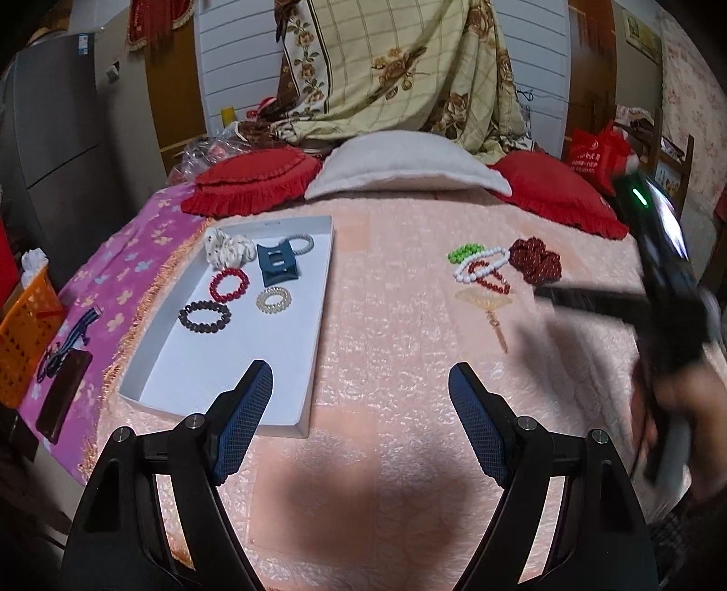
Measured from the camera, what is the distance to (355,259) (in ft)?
1.287

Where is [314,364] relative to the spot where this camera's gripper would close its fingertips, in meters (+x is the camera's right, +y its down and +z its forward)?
(-0.042, 0.028, 0.124)

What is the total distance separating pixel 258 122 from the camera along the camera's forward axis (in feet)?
2.999

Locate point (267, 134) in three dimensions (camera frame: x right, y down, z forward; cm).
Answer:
(-33.8, -59.5, 86.2)

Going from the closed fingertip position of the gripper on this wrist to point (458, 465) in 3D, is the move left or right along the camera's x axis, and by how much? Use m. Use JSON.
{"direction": "right", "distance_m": 0.078}

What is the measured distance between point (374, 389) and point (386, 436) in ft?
0.154

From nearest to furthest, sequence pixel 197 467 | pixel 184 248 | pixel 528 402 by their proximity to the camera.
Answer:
1. pixel 197 467
2. pixel 528 402
3. pixel 184 248

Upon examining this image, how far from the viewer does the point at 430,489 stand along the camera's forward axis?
0.171 m

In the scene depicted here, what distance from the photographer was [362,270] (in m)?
0.373

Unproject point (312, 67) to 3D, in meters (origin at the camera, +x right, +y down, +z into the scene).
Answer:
(-0.184, -0.903, 0.815)

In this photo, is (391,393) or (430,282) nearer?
(391,393)

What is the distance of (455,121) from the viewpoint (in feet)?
2.888

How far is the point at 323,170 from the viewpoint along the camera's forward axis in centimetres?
55.4

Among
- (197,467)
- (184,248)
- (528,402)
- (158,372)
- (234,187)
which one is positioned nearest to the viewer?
(197,467)

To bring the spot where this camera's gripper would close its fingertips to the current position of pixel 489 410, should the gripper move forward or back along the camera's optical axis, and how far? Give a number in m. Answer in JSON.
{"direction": "back", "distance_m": 0.054}

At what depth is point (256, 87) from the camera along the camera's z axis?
941mm

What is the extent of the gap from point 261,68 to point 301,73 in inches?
10.83

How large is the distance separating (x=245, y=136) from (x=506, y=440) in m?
1.117

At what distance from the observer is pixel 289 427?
19.2 centimetres

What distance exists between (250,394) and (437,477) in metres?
0.169

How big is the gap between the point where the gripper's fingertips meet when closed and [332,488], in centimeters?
12.1

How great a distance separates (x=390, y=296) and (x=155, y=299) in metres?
0.354

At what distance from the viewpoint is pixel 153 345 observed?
266mm

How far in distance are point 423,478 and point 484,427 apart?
142mm

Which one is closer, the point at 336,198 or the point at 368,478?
the point at 368,478

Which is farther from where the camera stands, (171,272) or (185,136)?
(185,136)

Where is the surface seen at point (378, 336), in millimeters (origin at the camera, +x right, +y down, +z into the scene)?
(19, 40, 289)
